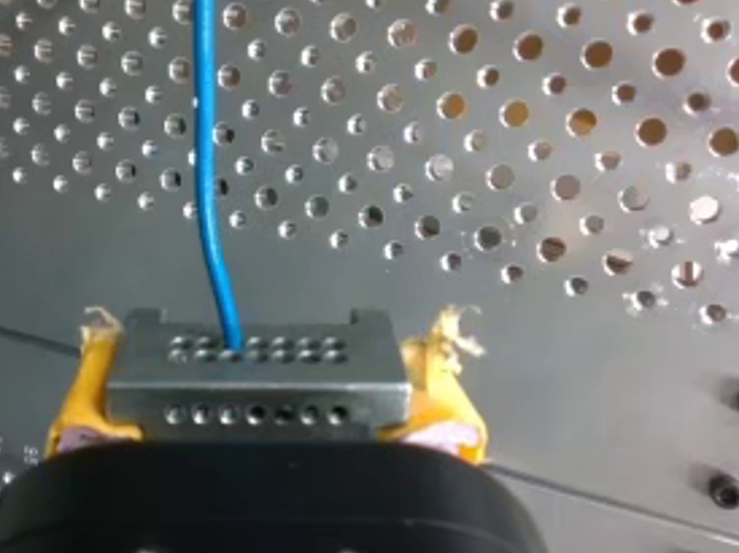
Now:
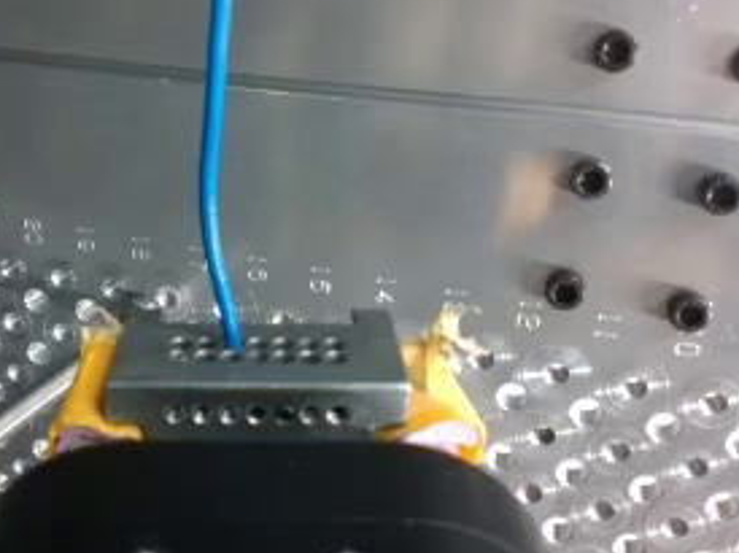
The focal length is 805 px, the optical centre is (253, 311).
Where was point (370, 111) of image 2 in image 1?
[527, 489]
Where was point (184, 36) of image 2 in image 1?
hidden
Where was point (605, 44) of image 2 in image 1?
[721, 483]
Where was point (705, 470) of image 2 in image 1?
out of view
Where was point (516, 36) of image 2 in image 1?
[650, 461]
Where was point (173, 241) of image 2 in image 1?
hidden
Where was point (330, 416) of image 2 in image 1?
moved
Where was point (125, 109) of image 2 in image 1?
hidden
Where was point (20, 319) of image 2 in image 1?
out of view
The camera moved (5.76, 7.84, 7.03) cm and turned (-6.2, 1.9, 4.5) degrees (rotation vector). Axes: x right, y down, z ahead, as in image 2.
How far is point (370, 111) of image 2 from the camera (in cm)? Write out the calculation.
Match in image 1: (527, 489)
Lens distortion: small
Corrected for the turn = (527, 489) rotated by (6.2, -1.9, -4.5) degrees = (503, 378)
Shift in y = 378 - 111 = 267 px
Pixels from centre = 378 - 311 = 67 px
Depth = (focal length * move down - pixels from centre * move ahead) / shift = (805 * 7.84 - 67 * 7.03) / 267 = (6311.2 - 471.01) / 267 = 5840.19 / 267 = 21.9 cm
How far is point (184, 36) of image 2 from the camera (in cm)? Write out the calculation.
Match in image 1: hidden, so can't triangulate
Depth ≈ 23.0 cm
